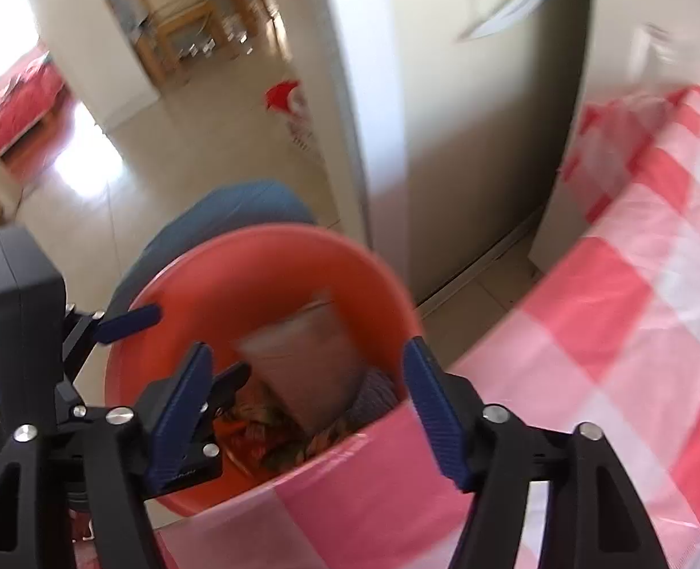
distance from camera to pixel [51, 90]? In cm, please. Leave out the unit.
197.7
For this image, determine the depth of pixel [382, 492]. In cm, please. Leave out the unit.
11.1
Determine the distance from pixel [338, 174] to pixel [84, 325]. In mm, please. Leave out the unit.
398
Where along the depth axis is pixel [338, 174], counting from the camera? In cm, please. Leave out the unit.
49.1
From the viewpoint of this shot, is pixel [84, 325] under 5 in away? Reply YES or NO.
NO
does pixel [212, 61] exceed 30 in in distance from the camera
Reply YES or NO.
YES
